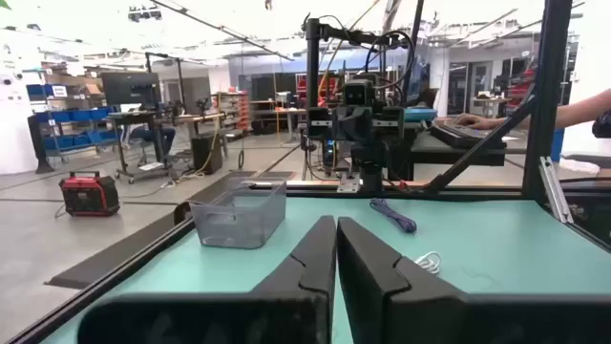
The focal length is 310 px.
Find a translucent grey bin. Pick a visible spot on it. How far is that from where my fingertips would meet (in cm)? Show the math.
Where the fingertips would meet: pixel (336, 229), depth ~ 11.0 cm
Translucent grey bin: pixel (239, 220), depth ~ 57.5 cm
Ahead = object depth - fingertip depth = 57.5 - 11.0 = 46.5 cm
Right of the fingertips ~ -13.8 cm
Down from the fingertips ~ 6.4 cm
Straight-line distance = sqrt(ahead**2 + right**2 + down**2) = sqrt(46.5**2 + (-13.8)**2 + 6.4**2) = 48.9 cm
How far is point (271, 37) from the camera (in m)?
5.19
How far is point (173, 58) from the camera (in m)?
5.28
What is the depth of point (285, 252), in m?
0.56
